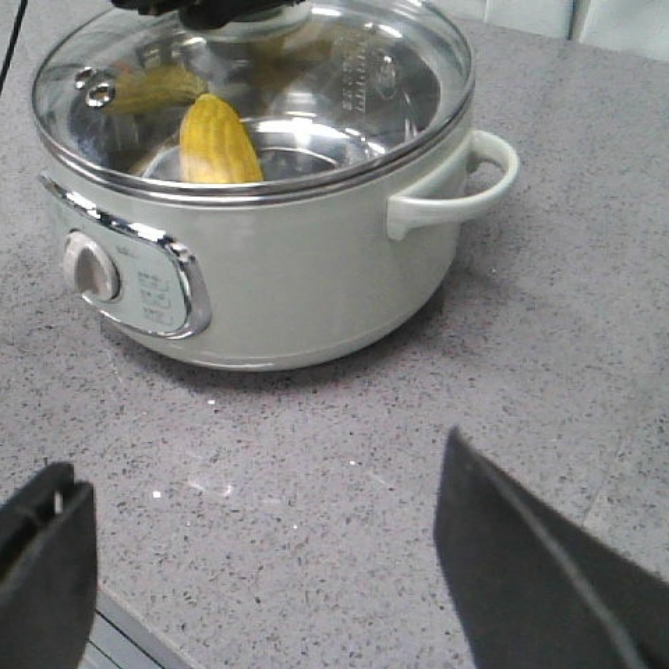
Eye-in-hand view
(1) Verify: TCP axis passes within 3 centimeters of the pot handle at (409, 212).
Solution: no
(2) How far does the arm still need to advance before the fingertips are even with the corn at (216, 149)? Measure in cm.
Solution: 31.7 centimeters
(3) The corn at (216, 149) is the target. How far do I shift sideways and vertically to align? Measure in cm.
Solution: 2.4 centimeters to the left, 2.2 centimeters up
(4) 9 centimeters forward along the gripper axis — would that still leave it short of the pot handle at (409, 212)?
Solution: yes
